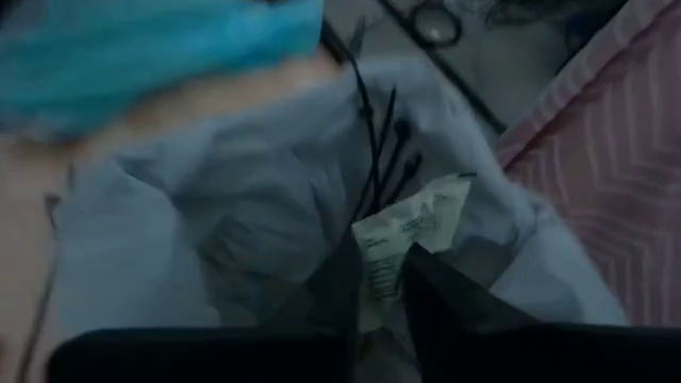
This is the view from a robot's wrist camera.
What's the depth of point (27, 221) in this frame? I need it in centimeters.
35.8 centimeters, roughly.
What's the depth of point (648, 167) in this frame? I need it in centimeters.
76.4 centimeters, roughly.
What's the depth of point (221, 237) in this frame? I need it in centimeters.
22.5 centimeters, roughly.
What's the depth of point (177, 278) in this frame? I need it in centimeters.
14.1 centimeters, roughly.
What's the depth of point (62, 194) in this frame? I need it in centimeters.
37.6 centimeters, roughly.
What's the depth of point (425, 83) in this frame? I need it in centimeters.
18.5 centimeters, roughly.
